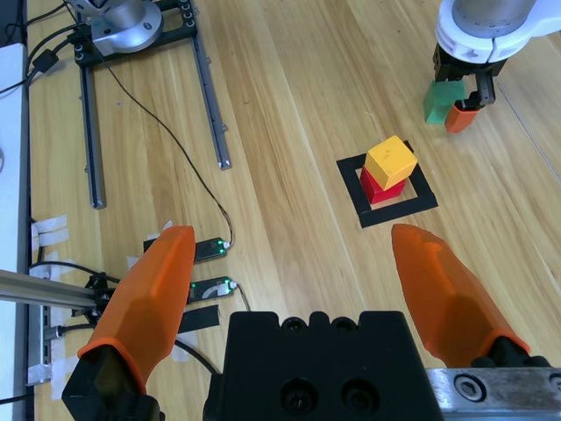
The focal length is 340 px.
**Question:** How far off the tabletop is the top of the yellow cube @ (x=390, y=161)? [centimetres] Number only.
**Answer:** 8.0

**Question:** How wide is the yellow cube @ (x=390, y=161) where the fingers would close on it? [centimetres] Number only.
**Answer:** 4.8

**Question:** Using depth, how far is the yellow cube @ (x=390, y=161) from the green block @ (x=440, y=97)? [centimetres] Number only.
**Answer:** 14.0

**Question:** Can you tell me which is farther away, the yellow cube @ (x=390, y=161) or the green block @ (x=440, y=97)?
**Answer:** green block

